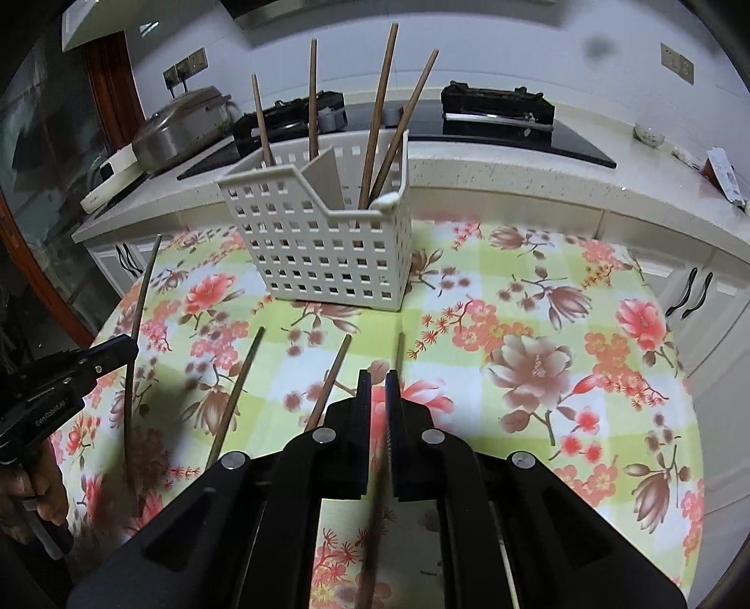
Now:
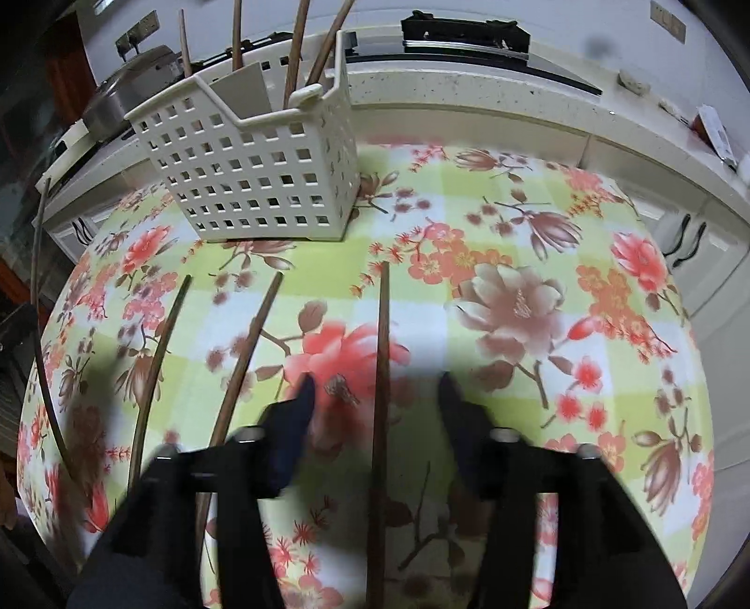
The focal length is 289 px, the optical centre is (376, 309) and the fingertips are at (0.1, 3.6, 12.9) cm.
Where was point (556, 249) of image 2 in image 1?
[569, 320]
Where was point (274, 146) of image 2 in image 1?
[356, 236]
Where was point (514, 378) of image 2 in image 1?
[530, 423]
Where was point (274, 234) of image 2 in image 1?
[341, 301]
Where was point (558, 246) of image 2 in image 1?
[570, 317]
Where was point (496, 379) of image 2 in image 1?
[516, 423]
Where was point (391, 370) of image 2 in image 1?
[440, 416]
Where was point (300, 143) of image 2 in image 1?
[378, 237]
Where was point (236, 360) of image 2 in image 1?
[313, 404]
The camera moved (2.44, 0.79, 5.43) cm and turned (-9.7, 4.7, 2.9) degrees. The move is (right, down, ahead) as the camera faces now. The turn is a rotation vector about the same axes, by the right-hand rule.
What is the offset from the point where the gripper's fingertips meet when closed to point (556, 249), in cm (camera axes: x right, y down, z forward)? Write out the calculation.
In image 1: (569, 320)
Lens distortion: too large to triangulate
Estimated depth ~ 19.6 cm
Right of the camera ~ 14.4 cm
Down from the camera ~ -4.9 cm
From the fingertips = (right, down, depth) - fingertips = (14.4, -4.9, 19.6) - (0.1, 3.6, 12.9) = (14.3, -8.5, 6.7) cm
Would closing now pinch that exact spot? no
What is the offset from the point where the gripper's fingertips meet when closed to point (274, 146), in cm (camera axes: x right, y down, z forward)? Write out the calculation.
In image 1: (356, 236)
Lens distortion: too large to triangulate
Estimated depth ~ 14.3 cm
Right of the camera ~ -6.0 cm
Down from the camera ~ -9.6 cm
From the fingertips = (right, down, depth) - fingertips = (-6.0, -9.6, 14.3) - (0.1, 3.6, 12.9) = (-6.1, -13.2, 1.4) cm
Would closing now pinch that exact spot? no
